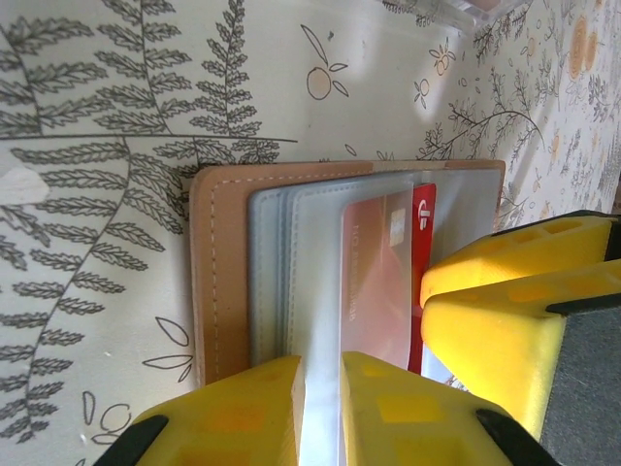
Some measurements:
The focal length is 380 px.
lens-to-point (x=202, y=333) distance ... 7.9 cm.
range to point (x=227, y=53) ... 7.7 cm.
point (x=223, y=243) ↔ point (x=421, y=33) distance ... 9.8 cm.
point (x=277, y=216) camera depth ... 8.2 cm.
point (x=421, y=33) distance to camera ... 12.4 cm.
